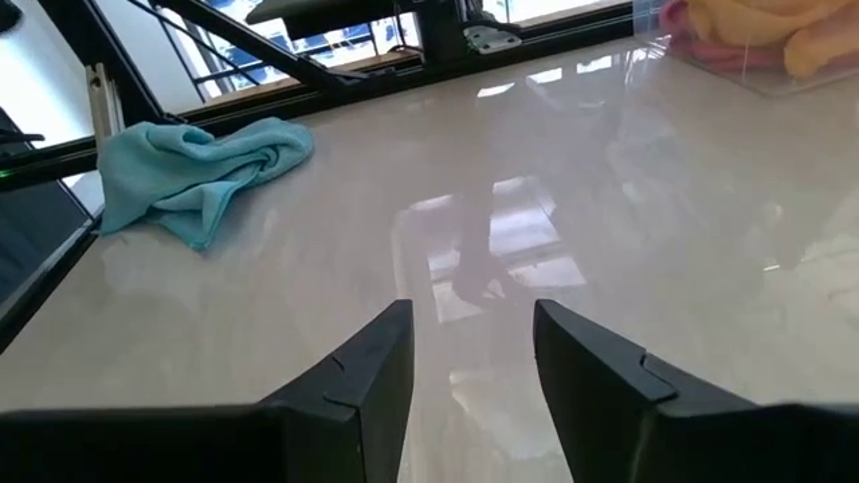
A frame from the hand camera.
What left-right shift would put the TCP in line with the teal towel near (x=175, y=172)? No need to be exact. left by 24cm
